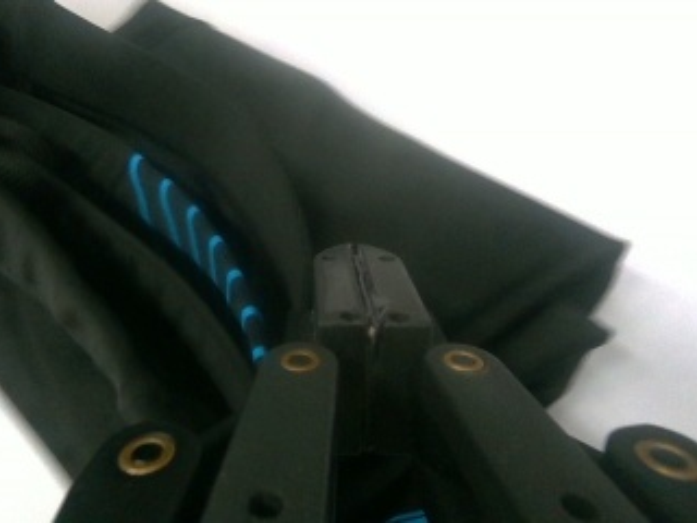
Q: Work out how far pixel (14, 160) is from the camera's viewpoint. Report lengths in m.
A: Approximately 0.163 meters.
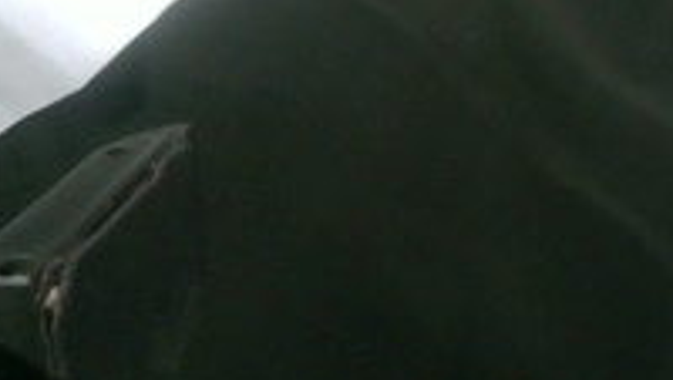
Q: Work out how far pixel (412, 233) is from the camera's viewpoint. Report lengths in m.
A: Approximately 0.185 meters.
